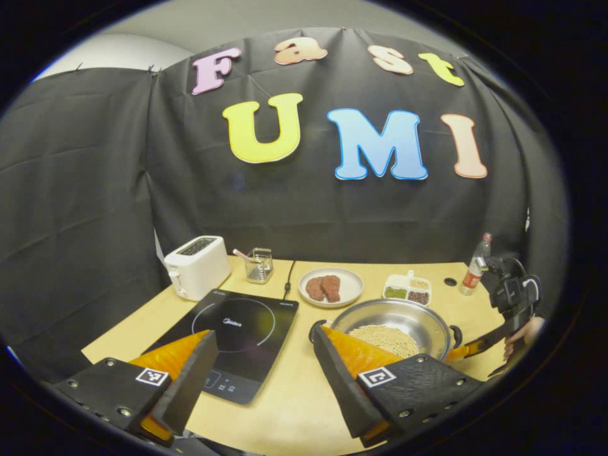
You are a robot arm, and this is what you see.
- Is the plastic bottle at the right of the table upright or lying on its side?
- Upright
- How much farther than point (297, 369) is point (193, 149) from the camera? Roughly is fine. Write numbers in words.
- four hundred forty millimetres
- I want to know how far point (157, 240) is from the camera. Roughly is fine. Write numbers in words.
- nine hundred three millimetres
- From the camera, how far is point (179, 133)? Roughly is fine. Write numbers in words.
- seven hundred forty millimetres
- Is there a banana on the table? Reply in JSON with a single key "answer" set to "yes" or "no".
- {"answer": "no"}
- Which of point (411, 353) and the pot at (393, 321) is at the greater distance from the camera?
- the pot at (393, 321)
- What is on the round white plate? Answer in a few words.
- Reddish-brown pieces of meat
